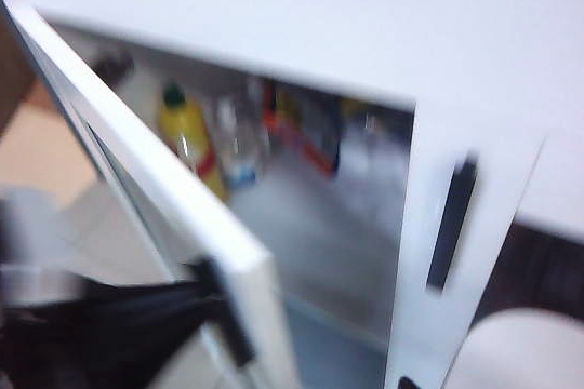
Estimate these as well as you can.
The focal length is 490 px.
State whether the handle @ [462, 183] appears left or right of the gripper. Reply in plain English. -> To line up with the handle @ [462, 183], the gripper must shift right.
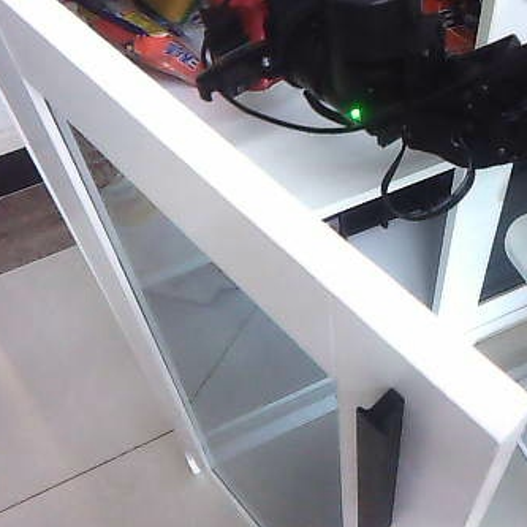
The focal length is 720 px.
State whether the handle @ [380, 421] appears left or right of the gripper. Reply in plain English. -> To line up with the handle @ [380, 421], the gripper must shift right.
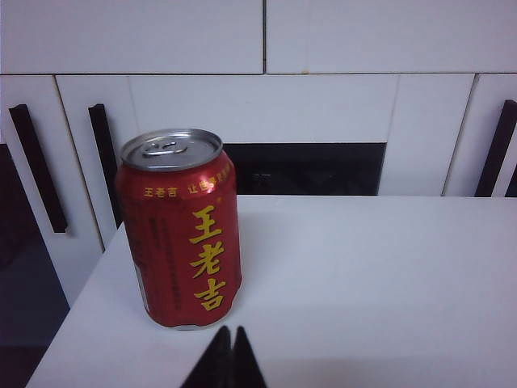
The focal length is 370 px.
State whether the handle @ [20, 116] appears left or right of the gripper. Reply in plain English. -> To line up with the handle @ [20, 116], the gripper must shift left.
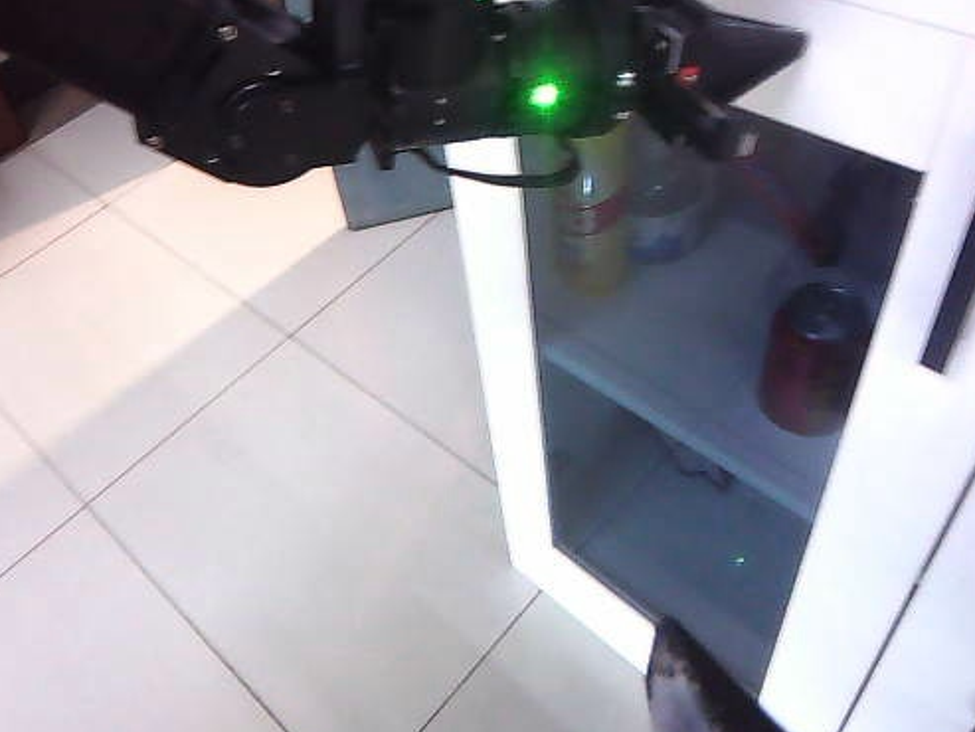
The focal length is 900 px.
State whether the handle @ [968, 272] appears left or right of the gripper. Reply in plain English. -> To line up with the handle @ [968, 272], the gripper must shift right.
